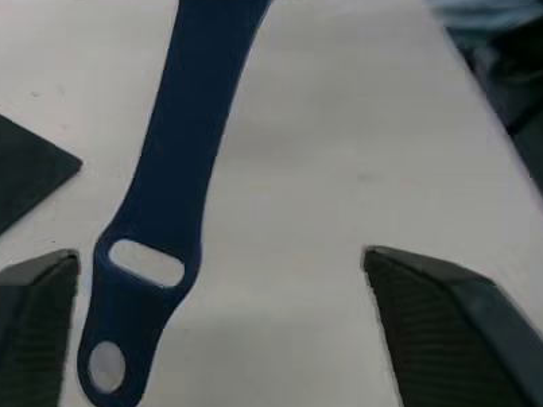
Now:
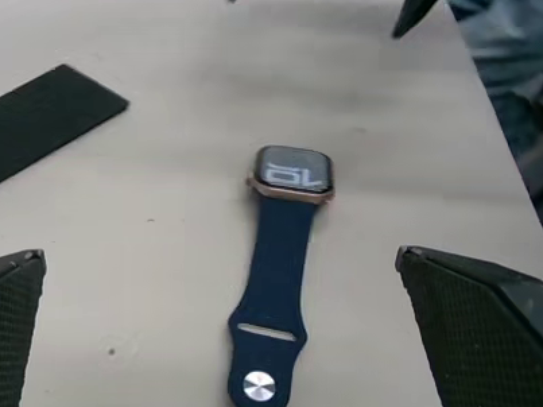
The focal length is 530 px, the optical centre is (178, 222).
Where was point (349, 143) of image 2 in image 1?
[359, 193]
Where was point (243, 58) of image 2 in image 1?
hidden
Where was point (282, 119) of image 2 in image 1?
[274, 166]
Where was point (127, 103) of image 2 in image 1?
[79, 162]
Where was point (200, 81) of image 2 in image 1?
hidden
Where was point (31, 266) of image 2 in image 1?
on the gripper
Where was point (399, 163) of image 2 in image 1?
[421, 215]
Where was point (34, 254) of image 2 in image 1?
on the gripper
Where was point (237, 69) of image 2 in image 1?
hidden
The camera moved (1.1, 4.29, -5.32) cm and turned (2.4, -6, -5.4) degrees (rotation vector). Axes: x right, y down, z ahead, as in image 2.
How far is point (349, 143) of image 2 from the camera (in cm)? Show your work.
Same point in image 1: (359, 193)
Lens distortion: small
Corrected for the turn = (359, 193) rotated by (-2.4, 6, 5.4) degrees = (424, 235)
Parallax in y = 235 - 143 = 92 px
Pixels from centre = 235 - 222 = 13 px
Depth = (focal length × move down - pixels from centre × move ahead) / parallax = (530 × 4.29 - 13 × (-5.32)) / 92 = (2273.7 - (-69.16)) / 92 = 2342.86 / 92 = 25.5 cm
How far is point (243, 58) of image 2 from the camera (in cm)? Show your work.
Same point in image 1: hidden, so can't triangulate
Depth ≈ 30.5 cm
